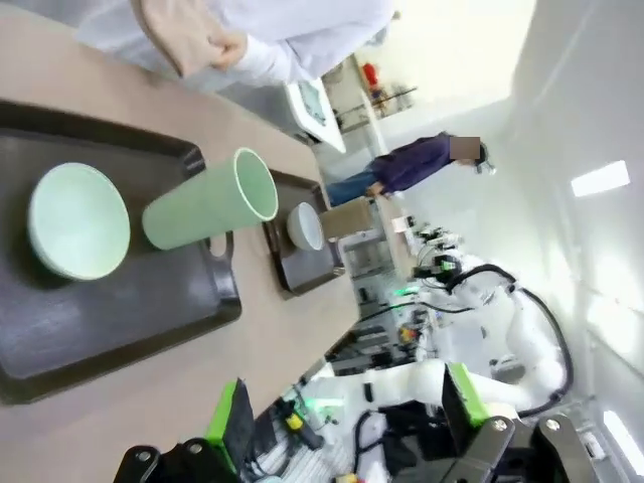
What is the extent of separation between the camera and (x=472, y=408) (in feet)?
0.342

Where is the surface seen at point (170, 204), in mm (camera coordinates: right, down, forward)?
(-185, -56, 436)

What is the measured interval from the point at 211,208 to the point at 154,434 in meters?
0.298

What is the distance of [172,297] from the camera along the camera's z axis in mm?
512

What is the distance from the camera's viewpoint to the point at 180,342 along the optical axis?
48.5 cm

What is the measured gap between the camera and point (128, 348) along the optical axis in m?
0.389

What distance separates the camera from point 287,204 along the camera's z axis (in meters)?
0.975

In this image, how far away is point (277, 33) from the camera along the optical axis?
61.4 cm

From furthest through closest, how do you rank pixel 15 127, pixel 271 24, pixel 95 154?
1. pixel 271 24
2. pixel 95 154
3. pixel 15 127

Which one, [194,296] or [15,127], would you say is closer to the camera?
[15,127]

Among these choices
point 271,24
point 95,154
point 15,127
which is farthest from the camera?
point 271,24

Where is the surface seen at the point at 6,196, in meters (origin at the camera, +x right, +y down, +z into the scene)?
(-0.312, -0.053, 0.270)

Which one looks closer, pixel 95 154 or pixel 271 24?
pixel 95 154

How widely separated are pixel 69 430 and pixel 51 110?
1.160ft

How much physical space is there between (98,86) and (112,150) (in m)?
0.109

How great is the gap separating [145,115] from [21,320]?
41.3 centimetres

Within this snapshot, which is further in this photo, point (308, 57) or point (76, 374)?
point (308, 57)

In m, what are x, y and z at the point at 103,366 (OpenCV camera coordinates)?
(-0.236, 0.130, 0.343)

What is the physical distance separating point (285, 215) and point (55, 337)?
0.687 meters

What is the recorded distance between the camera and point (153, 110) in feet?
1.893

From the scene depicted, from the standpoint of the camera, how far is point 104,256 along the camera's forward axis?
344mm

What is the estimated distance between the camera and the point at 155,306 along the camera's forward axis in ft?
1.538
